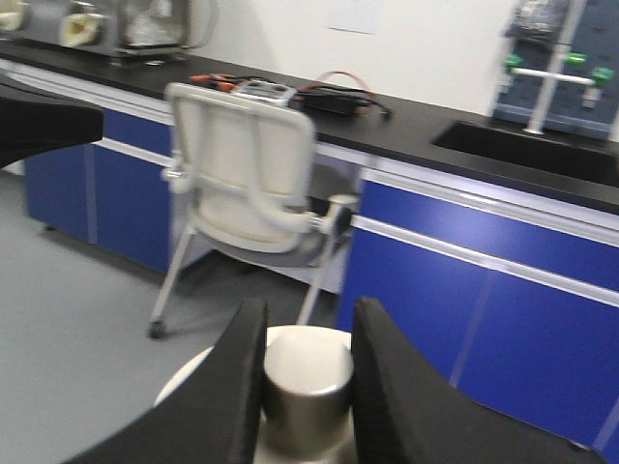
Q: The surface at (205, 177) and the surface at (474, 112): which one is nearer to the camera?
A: The surface at (205, 177)
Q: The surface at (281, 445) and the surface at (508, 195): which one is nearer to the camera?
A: The surface at (281, 445)
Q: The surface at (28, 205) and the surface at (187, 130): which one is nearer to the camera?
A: The surface at (187, 130)
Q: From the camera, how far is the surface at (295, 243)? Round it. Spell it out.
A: One hundred thirty-four centimetres
